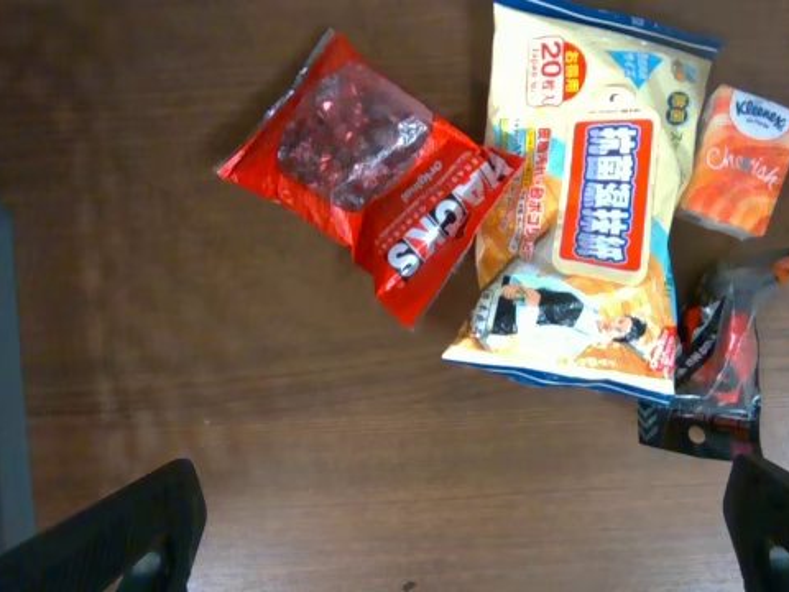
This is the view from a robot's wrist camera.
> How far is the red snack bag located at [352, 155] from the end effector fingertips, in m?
0.24
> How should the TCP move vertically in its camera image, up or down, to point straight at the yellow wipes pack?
up
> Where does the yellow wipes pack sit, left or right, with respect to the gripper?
right
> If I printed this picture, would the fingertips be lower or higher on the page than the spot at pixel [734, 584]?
higher
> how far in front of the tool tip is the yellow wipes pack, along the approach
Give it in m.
0.25
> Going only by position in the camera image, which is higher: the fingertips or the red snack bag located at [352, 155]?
the red snack bag located at [352, 155]
